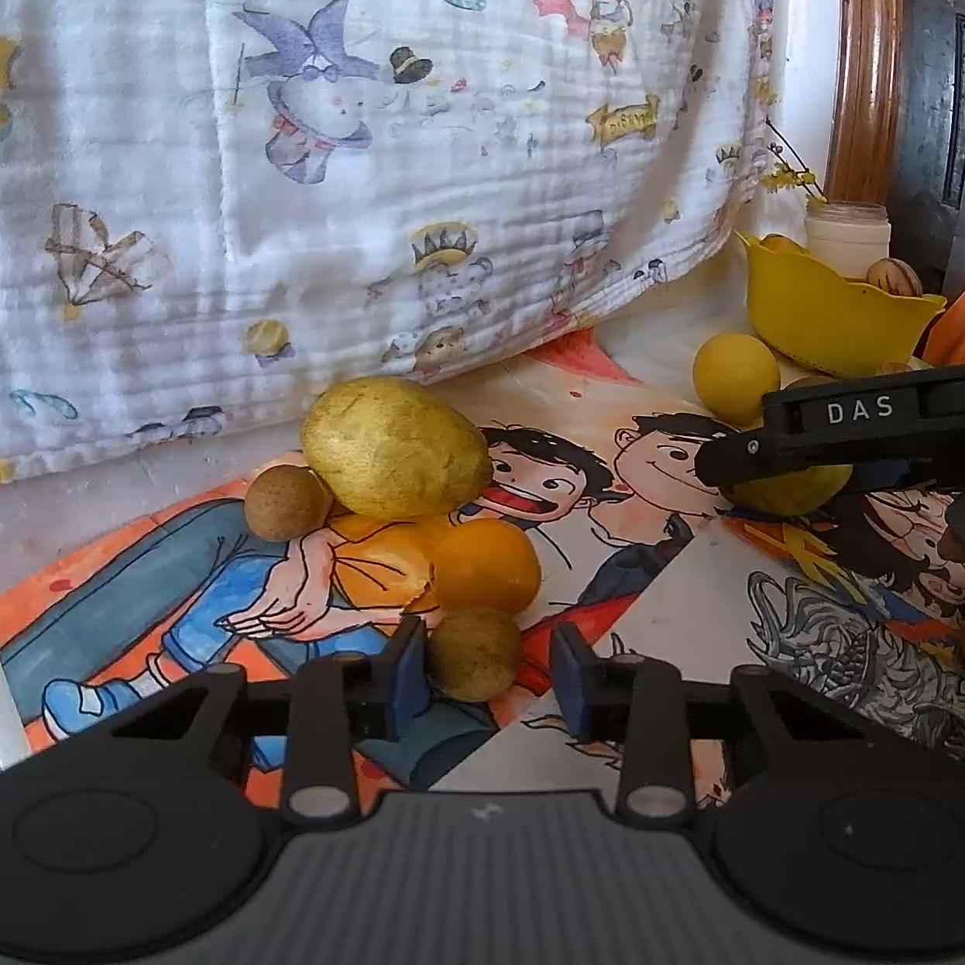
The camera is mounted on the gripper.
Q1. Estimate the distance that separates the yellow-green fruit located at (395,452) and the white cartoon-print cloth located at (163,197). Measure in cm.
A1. 11.3 cm.

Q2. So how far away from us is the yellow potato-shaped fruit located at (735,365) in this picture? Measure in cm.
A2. 30.9 cm.

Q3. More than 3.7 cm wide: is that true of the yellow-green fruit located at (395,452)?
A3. Yes.

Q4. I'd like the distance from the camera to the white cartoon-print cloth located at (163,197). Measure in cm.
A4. 12.4 cm.

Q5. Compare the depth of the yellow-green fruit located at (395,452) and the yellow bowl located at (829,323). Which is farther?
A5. The yellow bowl.

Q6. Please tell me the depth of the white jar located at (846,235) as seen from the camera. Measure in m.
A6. 0.373 m.

